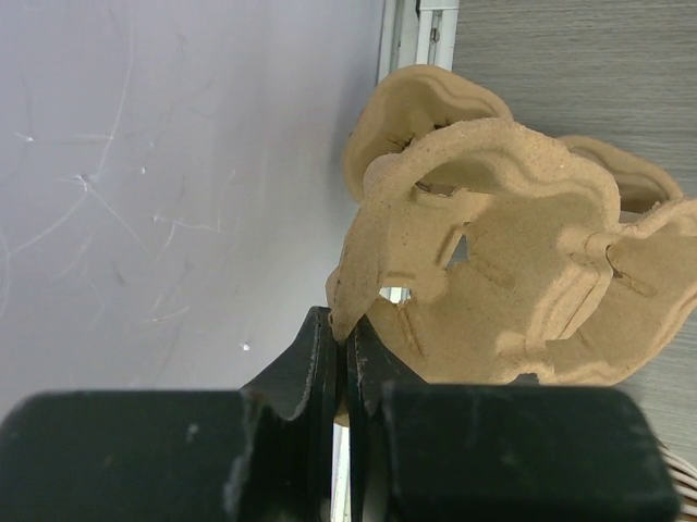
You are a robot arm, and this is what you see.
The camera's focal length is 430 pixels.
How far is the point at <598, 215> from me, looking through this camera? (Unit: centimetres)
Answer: approximately 14.1cm
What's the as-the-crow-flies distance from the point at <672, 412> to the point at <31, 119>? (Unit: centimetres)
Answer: approximately 40.9cm
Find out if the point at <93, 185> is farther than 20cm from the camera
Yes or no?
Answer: no
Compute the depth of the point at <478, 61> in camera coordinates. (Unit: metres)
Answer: approximately 0.328m
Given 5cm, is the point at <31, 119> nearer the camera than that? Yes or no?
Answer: no
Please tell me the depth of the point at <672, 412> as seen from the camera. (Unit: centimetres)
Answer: approximately 31.3cm
